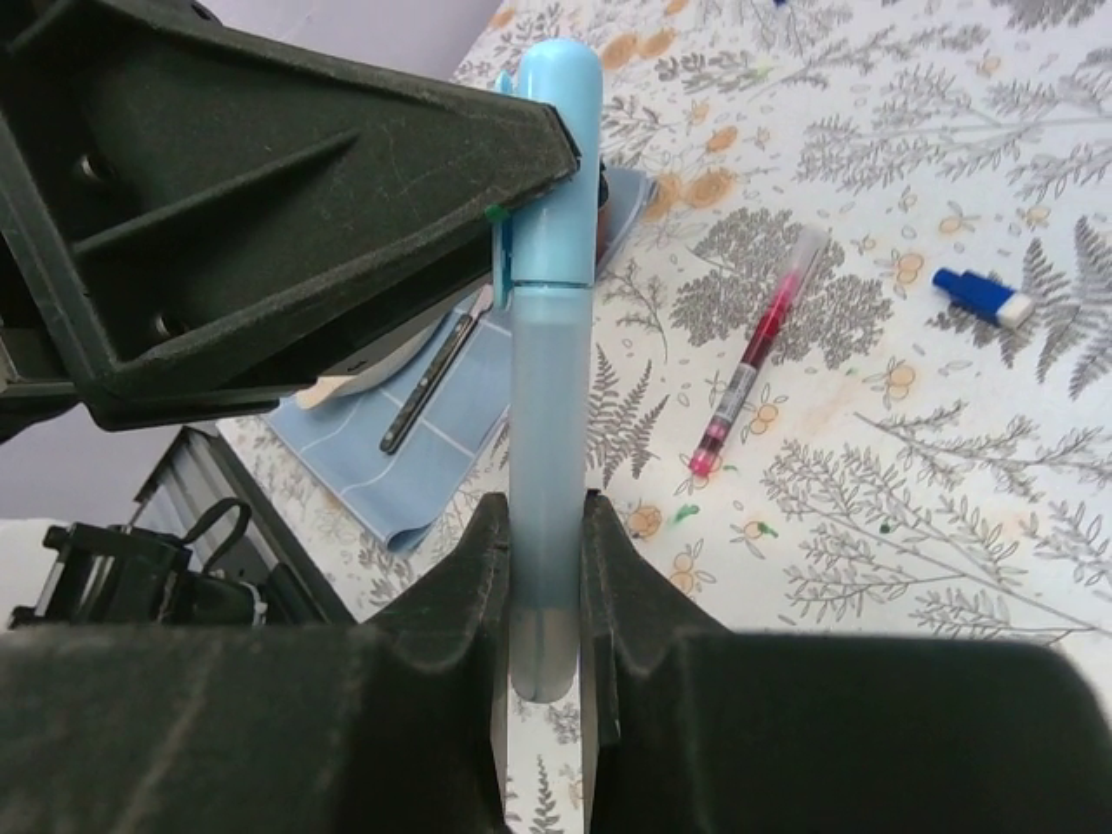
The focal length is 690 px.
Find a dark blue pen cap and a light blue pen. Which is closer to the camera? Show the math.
Dark blue pen cap: pixel (984, 299), depth ≈ 27.8 cm
Light blue pen: pixel (555, 350), depth ≈ 11.7 cm
Comparison: 11.7 < 27.8
Closer to the camera: light blue pen
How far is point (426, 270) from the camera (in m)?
0.138
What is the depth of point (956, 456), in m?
0.271
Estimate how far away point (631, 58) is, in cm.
52.9
